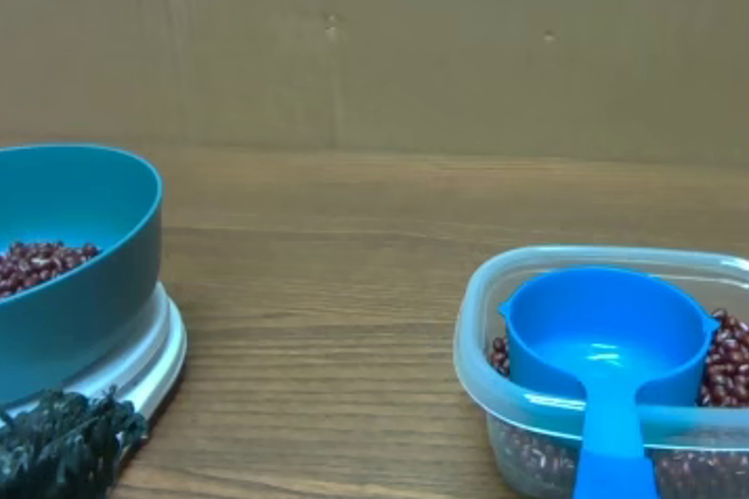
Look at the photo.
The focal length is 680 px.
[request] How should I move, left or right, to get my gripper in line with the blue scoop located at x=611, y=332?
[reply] right
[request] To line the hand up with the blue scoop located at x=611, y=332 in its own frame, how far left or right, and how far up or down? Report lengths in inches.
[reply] 3.0 right, 5.3 down
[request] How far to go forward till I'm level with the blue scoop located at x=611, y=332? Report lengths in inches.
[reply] 8.0
